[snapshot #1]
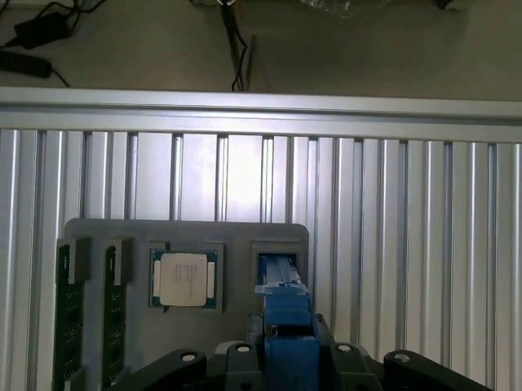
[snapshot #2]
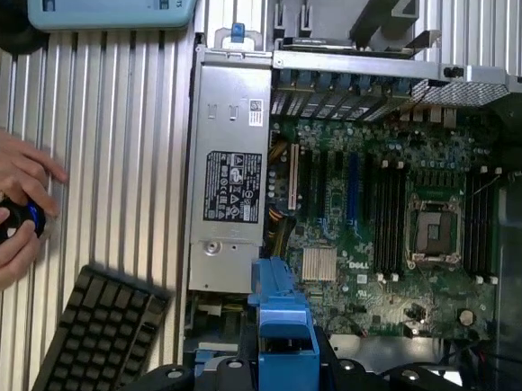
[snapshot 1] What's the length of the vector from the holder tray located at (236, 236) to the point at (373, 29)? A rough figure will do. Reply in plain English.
The estimated distance from the point at (373, 29) to the holder tray located at (236, 236) is 117 cm.
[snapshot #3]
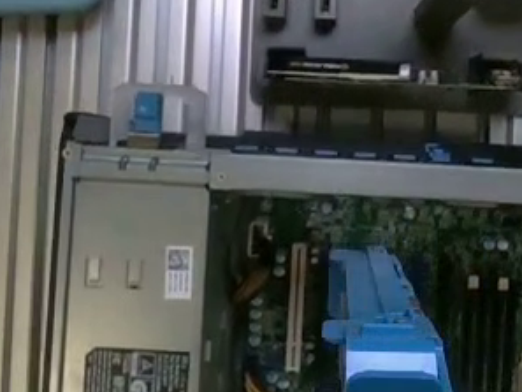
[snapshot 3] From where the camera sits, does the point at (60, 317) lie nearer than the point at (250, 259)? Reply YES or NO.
YES
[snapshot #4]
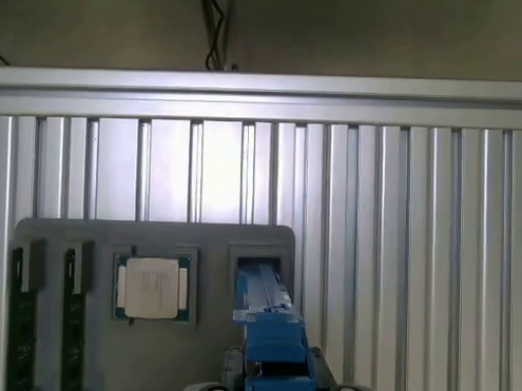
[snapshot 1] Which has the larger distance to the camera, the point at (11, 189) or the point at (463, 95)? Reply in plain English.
Between the point at (11, 189) and the point at (463, 95), the one lying at greater depth is the point at (463, 95).
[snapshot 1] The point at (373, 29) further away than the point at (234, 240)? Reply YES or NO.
YES
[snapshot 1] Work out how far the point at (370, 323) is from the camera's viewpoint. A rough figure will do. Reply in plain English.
The camera sees the point at (370, 323) at a depth of 28 cm.
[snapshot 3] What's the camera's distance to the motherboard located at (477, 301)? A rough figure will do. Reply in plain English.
Along the camera's viewing axis, the motherboard located at (477, 301) is 48 cm out.
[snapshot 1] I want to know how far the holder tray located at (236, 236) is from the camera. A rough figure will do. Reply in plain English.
The distance between the lens and the holder tray located at (236, 236) is 27 cm.
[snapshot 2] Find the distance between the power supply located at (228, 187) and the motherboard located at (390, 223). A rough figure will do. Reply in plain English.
The straight-line distance between the power supply located at (228, 187) and the motherboard located at (390, 223) is 26 cm.
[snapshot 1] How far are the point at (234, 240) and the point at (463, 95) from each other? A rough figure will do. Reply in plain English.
The 3D distance between the point at (234, 240) and the point at (463, 95) comes to 123 cm.
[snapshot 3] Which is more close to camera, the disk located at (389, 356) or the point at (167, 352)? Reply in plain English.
When the disk located at (389, 356) and the point at (167, 352) are compared by distance to the camera, the closer is the disk located at (389, 356).
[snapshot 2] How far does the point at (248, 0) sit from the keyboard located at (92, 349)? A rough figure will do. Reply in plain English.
The point at (248, 0) lies at a distance from the keyboard located at (92, 349) of about 52 cm.
